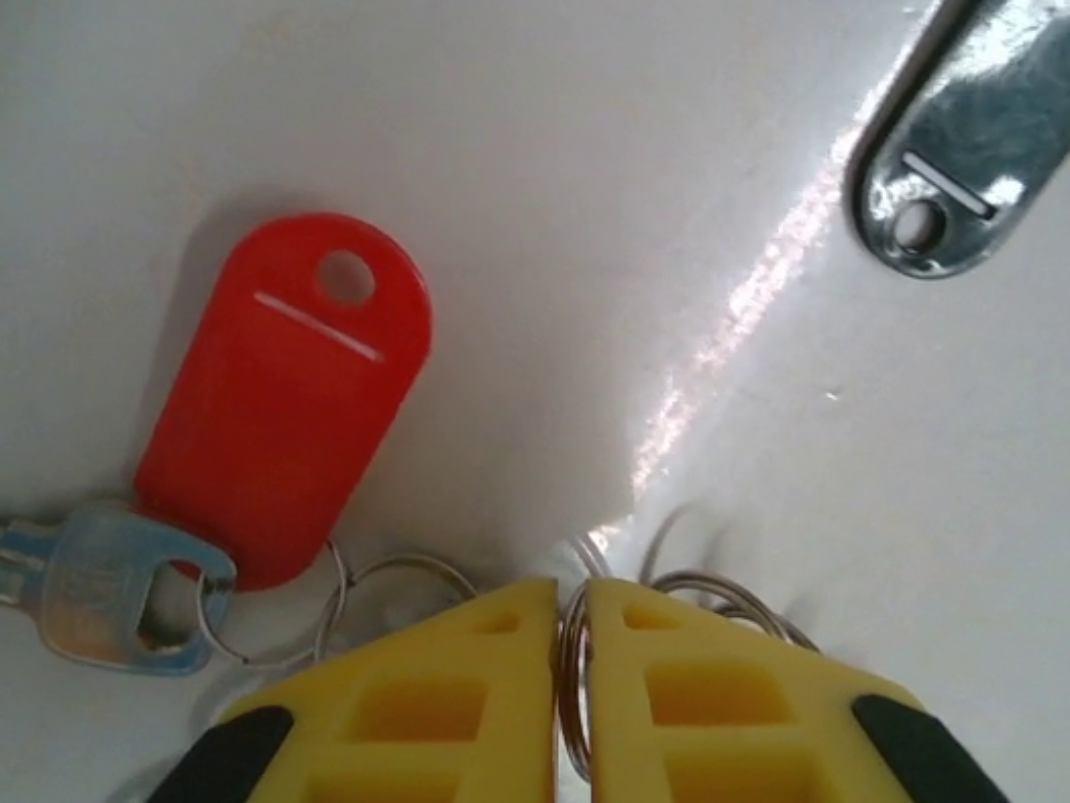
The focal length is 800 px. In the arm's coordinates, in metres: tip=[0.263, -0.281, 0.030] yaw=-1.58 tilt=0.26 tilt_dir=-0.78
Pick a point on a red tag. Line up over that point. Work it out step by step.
Red tag: pixel (284, 386)
Where the gripper would land: (557, 568)
Offset right in the picture ≈ -0.030 m
Offset up in the picture ≈ 0.030 m
Picture right, in the arm's axes = (cos(yaw), sin(yaw)) = (cos(-1.58), sin(-1.58)) = (-0.009, -1.000)
Picture up, in the arm's axes = (-sin(yaw), cos(yaw)) = (1.000, -0.009)
Move = offset right × picture right + offset up × picture up = -0.030 × (-0.009, -1.000) + 0.030 × (1.000, -0.009) = (0.030, 0.030) m
Goal = tip + move = (0.263, -0.281) + (0.030, 0.030) = (0.293, -0.251) m
Distance to move = √(0.030² + 0.030²) = 0.042 m
Lined up already (within 0.02 m)? 0.042 ≥ 0.02, so no
